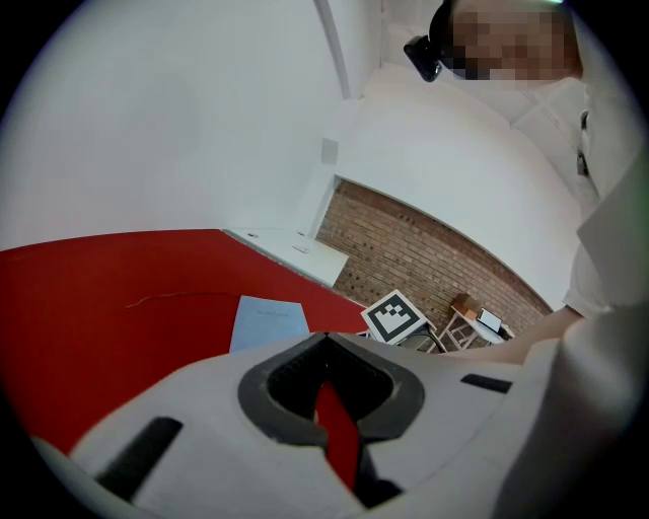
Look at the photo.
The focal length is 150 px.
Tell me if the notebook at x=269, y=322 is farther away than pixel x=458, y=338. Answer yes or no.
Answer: No
